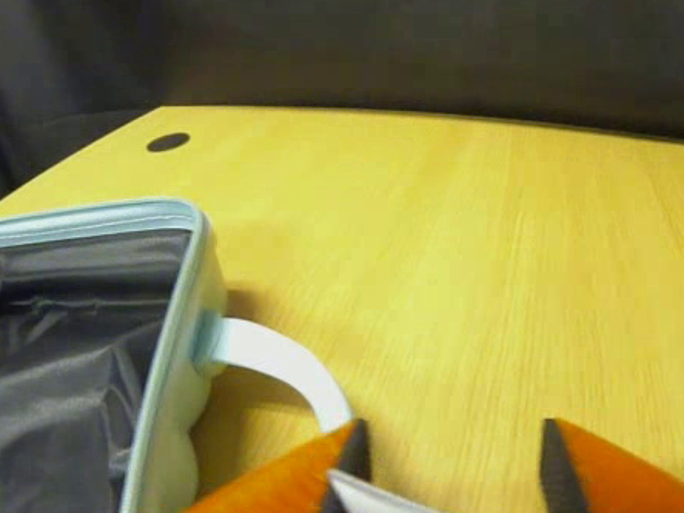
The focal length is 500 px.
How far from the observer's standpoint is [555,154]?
1.460 ft

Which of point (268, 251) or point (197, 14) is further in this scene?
point (197, 14)

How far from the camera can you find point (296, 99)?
0.609 metres

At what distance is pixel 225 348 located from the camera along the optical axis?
0.219 meters

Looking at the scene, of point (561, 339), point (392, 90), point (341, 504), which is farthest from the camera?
point (392, 90)

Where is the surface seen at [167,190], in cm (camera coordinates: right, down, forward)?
(-17.7, -7.1, 46.8)

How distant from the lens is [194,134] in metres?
0.592

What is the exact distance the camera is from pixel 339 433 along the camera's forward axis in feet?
0.447

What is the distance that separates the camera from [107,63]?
67.2 centimetres

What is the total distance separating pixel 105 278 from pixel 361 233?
0.186 m

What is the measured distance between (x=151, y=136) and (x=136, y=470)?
57.3 cm

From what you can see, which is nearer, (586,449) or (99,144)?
(586,449)

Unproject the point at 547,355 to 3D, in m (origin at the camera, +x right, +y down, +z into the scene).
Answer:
(0.107, 0.061, 0.241)

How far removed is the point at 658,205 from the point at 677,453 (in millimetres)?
263

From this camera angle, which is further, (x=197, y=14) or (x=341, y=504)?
(x=197, y=14)

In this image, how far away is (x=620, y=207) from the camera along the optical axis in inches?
13.95

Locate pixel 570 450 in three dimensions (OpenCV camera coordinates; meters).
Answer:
(0.058, 0.061, 0.112)

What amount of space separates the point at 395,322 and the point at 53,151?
0.815 m

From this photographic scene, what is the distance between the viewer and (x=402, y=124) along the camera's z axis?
550mm

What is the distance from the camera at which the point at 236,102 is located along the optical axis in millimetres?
645

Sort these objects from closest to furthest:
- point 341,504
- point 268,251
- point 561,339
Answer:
point 341,504
point 561,339
point 268,251

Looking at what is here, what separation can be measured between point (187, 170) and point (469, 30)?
344 millimetres

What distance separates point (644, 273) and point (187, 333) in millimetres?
278
